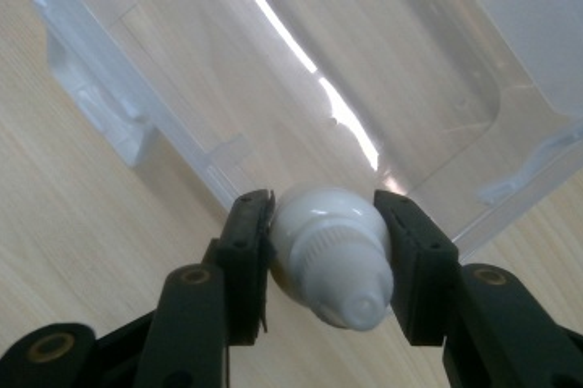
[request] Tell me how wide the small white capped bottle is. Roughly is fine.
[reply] 3 centimetres
